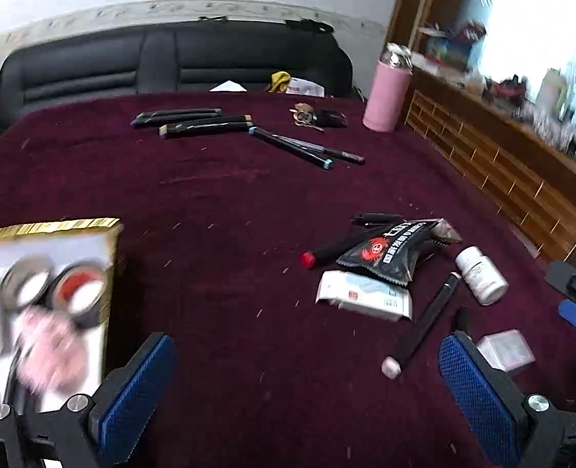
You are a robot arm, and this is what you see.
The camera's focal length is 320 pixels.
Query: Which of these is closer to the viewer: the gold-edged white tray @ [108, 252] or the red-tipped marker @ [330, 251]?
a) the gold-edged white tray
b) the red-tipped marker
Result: a
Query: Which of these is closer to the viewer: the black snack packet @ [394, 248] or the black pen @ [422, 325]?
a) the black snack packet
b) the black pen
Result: b
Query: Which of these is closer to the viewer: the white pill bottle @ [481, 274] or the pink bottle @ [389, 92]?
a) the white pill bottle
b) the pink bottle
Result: a
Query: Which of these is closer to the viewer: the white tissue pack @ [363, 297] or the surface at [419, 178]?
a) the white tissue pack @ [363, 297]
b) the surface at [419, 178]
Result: a
